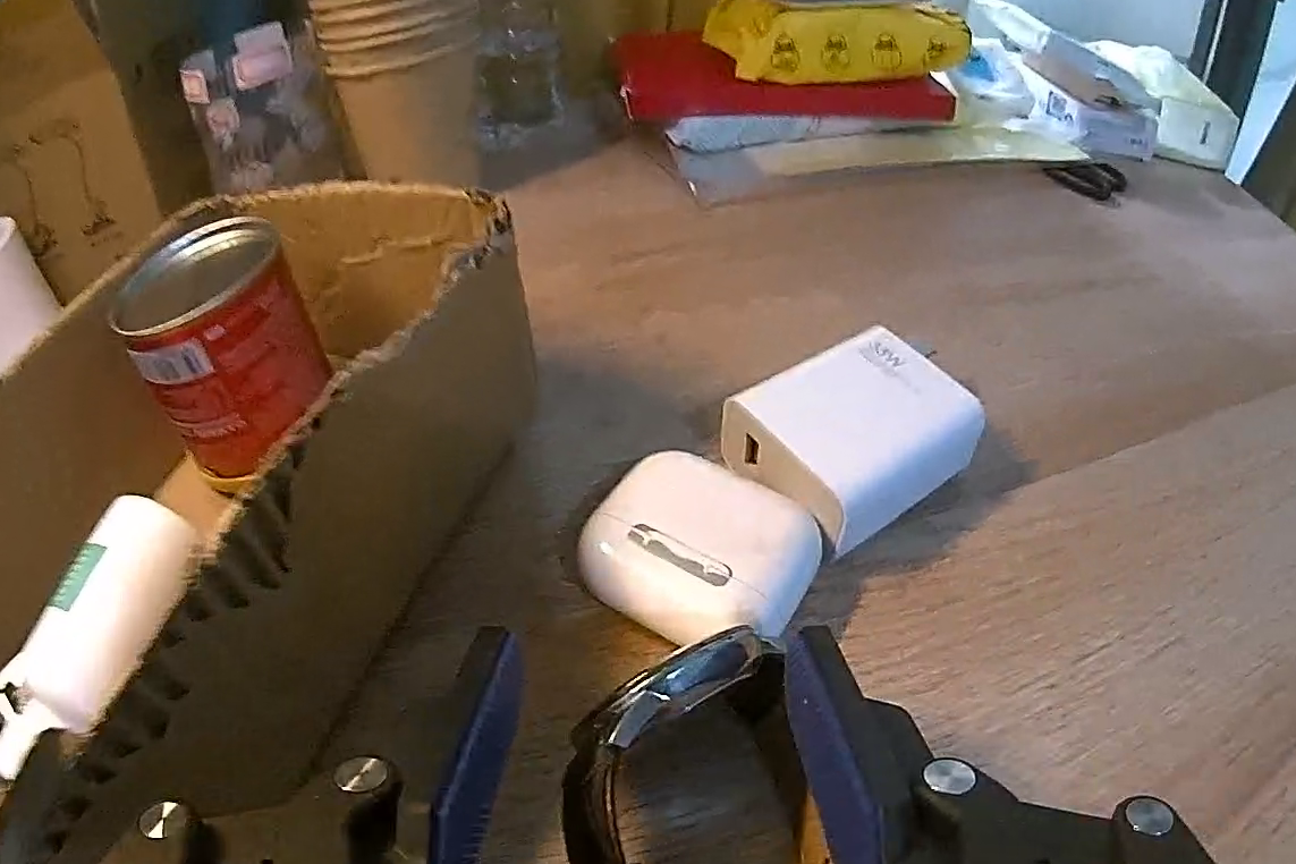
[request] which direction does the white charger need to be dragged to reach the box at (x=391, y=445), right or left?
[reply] left
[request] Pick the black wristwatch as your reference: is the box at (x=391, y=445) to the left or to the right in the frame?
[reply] left
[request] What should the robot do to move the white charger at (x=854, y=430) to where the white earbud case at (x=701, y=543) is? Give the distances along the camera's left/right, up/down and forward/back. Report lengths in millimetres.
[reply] 38 mm to the left; 26 mm down; 12 mm back
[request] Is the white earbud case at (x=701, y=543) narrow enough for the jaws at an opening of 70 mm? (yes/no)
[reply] yes
